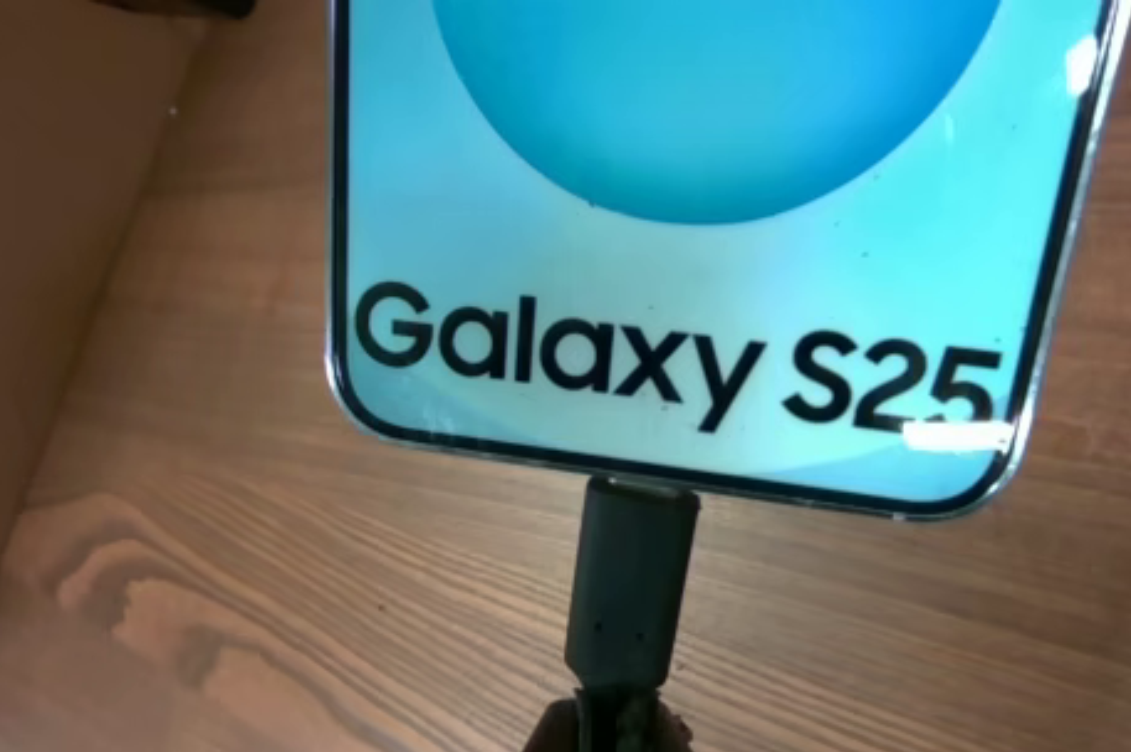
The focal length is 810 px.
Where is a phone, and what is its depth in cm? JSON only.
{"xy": [706, 209], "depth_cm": 7.0}
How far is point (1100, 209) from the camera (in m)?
0.353
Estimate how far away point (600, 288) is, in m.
0.074
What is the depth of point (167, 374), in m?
0.676
